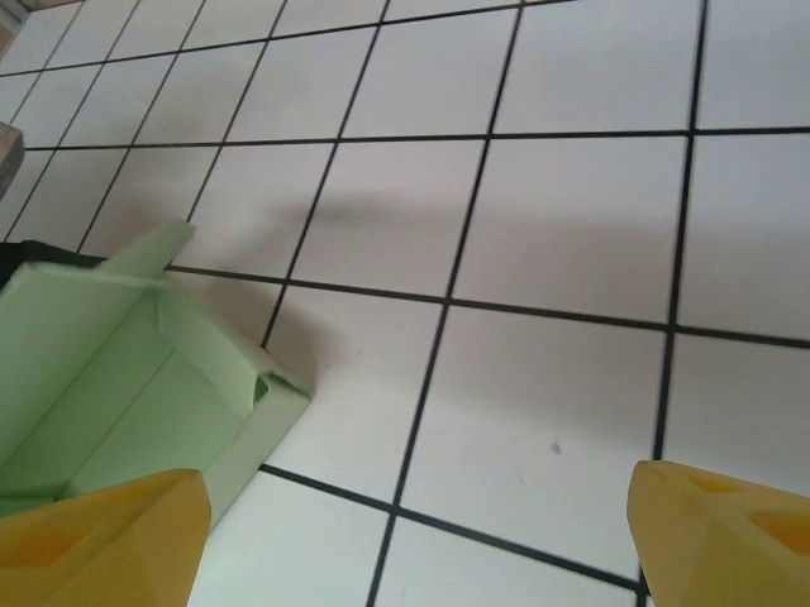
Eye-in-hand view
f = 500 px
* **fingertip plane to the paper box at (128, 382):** 16.9cm
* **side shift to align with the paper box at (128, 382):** 16.3cm left
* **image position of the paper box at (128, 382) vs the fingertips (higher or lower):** higher
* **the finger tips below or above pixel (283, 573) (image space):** above
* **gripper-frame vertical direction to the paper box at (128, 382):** down
